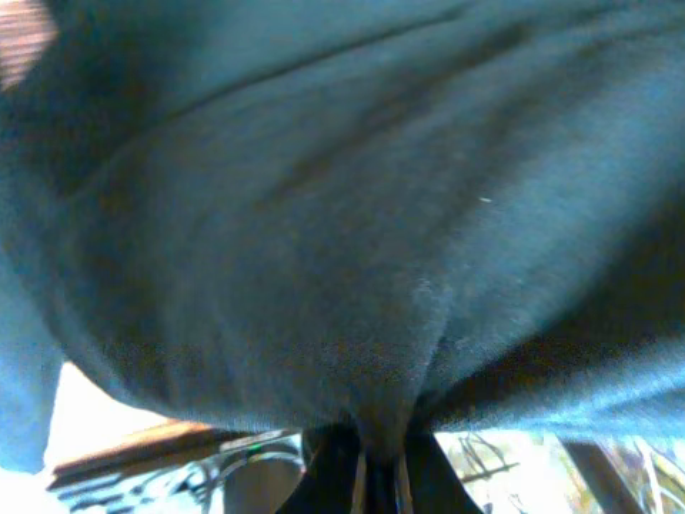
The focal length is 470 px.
How far is the spot at pixel [548, 200] from me, looking through this camera (cm)?
19

Give me the depth of the spot at pixel [127, 476]. (in cm)
35

Distance from the spot at pixel [548, 200] to the spot at pixel [127, 476] (cm)?
35

Find the depth of the spot at pixel [652, 207]. (in cm)
19

Length of the straight line joining the spot at pixel [652, 207] and the spot at pixel [337, 446] (cm)?
18

Can you tell how far the spot at pixel [533, 154] is from the camera (cm)?
19

What's the camera depth reading for the spot at pixel [190, 142] (cm)?
21

